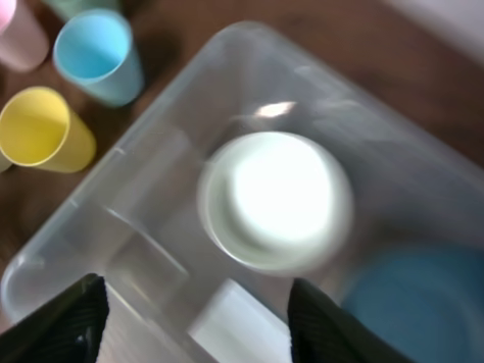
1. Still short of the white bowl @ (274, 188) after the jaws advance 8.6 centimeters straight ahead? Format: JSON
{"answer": true}
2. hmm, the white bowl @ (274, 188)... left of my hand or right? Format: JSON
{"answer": "right"}
